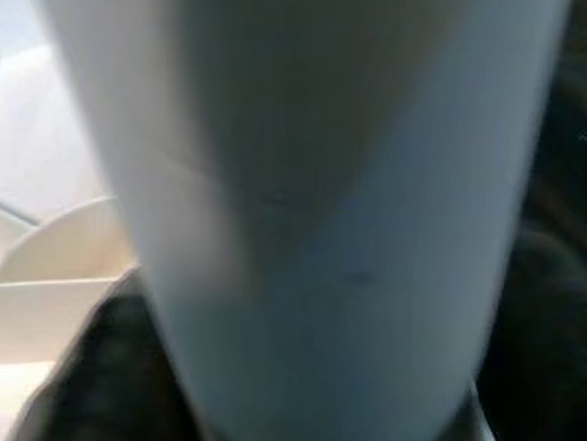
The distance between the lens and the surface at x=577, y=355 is 6.1 cm.
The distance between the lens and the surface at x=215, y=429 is 6.3 cm.
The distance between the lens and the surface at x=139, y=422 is 5.9 cm.
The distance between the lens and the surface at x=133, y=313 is 6.4 cm.
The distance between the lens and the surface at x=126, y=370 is 6.1 cm.
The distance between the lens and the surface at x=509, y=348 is 6.5 cm.
